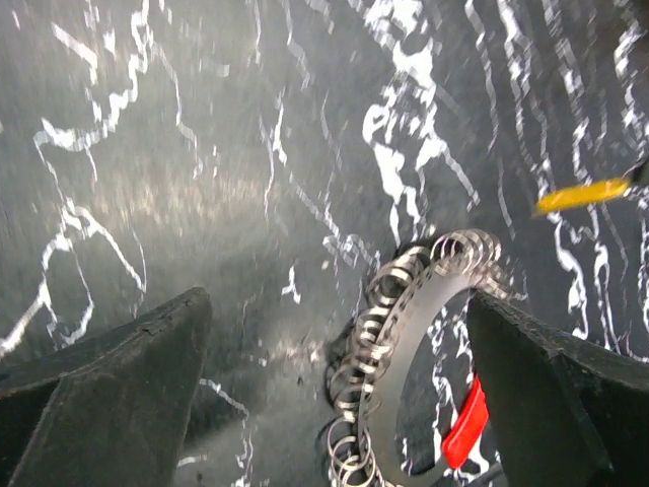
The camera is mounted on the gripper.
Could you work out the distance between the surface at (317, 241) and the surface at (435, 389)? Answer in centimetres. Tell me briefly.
Around 10.6 cm.
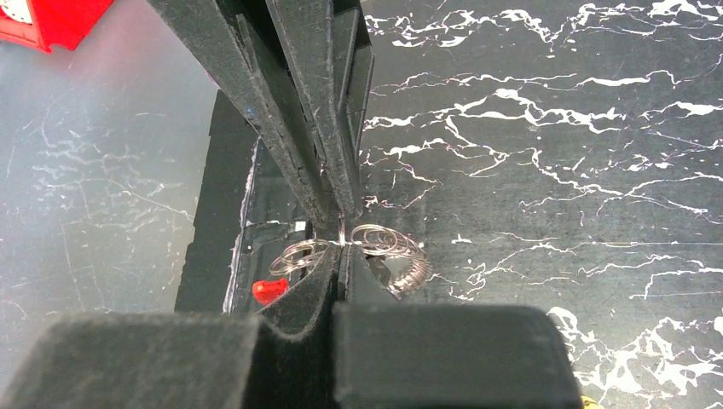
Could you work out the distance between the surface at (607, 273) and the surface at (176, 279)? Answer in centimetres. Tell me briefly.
Around 37.6 cm.
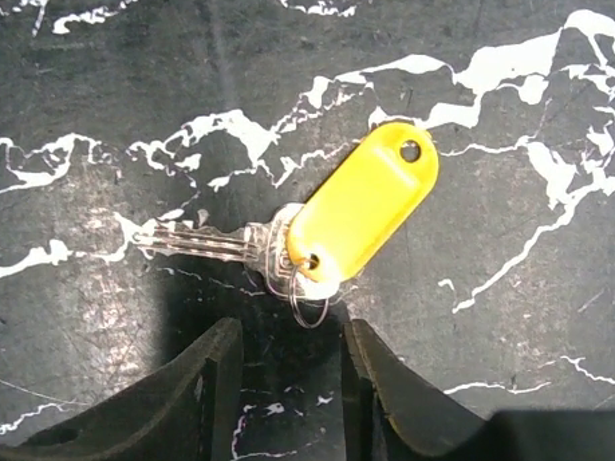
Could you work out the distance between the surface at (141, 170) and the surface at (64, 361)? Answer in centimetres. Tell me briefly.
Around 5.2 cm.
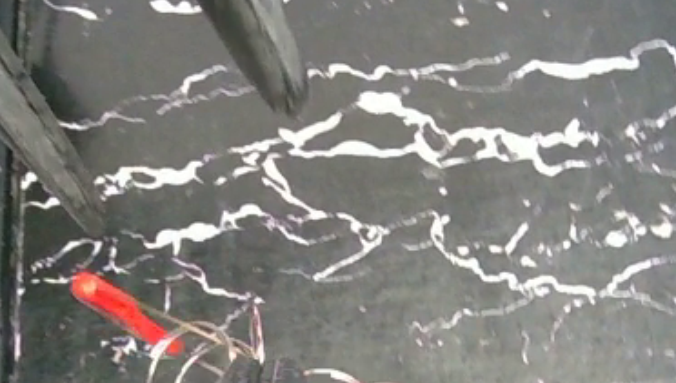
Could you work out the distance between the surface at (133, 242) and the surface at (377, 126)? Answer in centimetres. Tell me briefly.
Around 13.3 cm.
